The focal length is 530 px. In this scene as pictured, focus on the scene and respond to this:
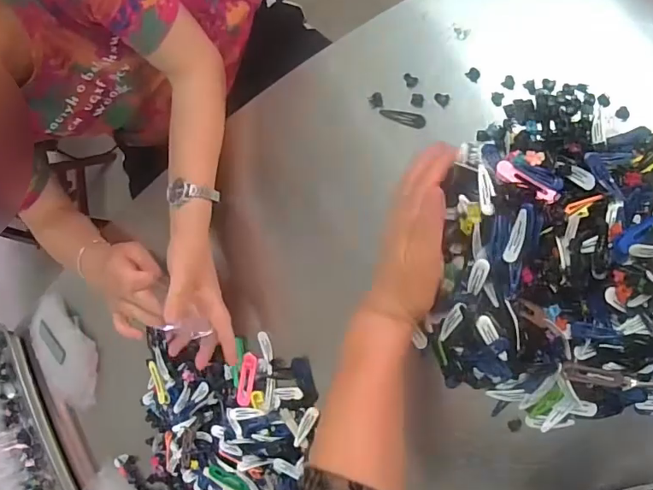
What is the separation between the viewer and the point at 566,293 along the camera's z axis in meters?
0.410

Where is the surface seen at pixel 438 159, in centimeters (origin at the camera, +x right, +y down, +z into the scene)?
(9.3, -7.3, 43.9)

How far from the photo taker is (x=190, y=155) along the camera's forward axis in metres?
0.582

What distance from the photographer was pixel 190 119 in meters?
0.586

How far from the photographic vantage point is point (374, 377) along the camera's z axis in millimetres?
398

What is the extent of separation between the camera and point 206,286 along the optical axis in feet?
1.790

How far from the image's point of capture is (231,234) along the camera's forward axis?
0.631 meters

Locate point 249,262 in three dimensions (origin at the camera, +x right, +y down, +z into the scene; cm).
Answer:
(-9.1, 1.9, 61.5)

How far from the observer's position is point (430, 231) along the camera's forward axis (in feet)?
1.315

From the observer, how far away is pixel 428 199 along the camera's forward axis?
0.408 meters

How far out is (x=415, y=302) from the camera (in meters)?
0.405

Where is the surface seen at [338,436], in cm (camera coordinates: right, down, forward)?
(0.6, 14.7, 39.2)
